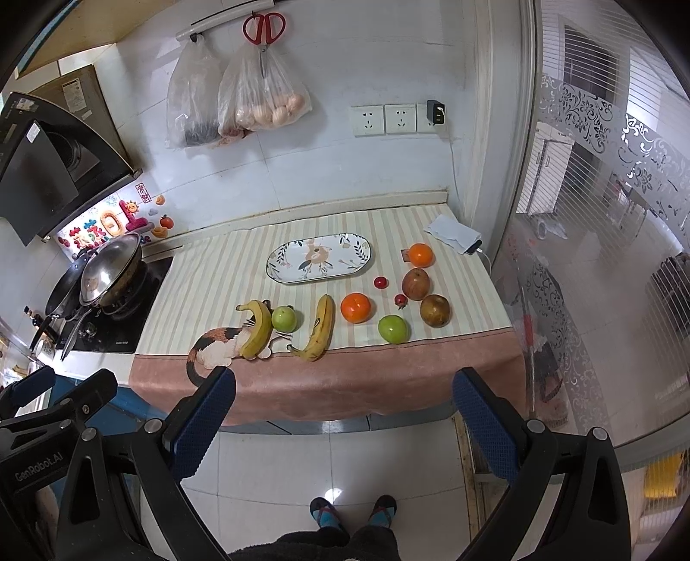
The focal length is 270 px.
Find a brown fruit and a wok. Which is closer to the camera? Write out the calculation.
Brown fruit: at (415, 283), depth ~ 55.8 cm
Wok: at (125, 260), depth ~ 61.6 cm
Compare the depths: 55.8 < 61.6
Answer: brown fruit
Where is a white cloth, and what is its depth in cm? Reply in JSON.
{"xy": [444, 228], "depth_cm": 70.6}
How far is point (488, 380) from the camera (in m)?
0.51
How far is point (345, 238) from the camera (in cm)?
72.4
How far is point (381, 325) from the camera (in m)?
0.53
